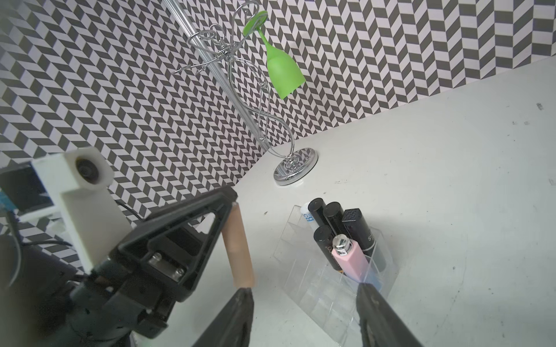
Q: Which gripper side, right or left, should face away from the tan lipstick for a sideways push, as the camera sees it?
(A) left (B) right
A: (B) right
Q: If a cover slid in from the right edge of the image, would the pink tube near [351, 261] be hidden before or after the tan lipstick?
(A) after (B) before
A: (B) before
